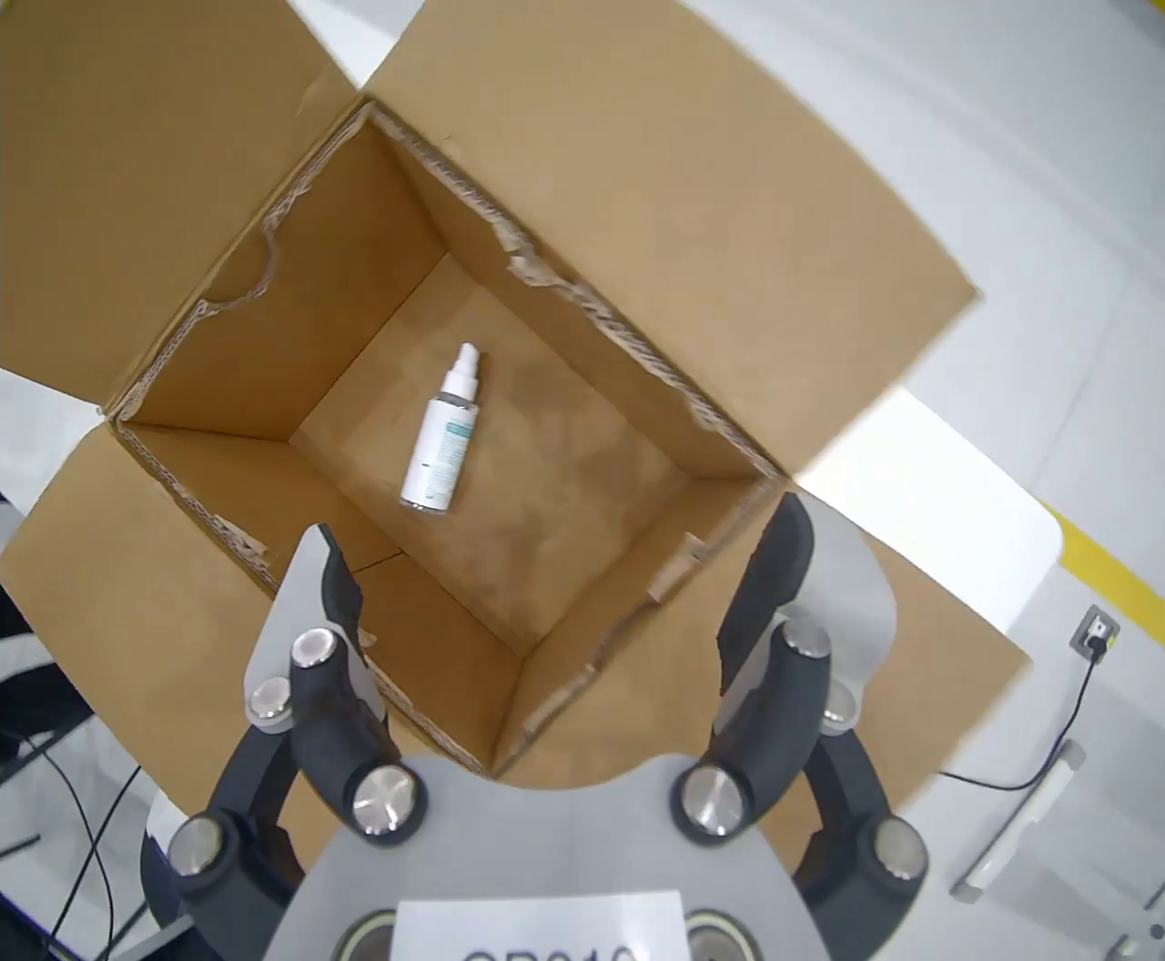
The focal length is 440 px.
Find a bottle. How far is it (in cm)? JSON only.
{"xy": [450, 415], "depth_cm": 35.6}
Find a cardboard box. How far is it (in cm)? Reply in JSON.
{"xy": [248, 255], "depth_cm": 24.1}
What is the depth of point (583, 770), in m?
0.223
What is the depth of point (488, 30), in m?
0.206
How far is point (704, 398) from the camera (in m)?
0.225
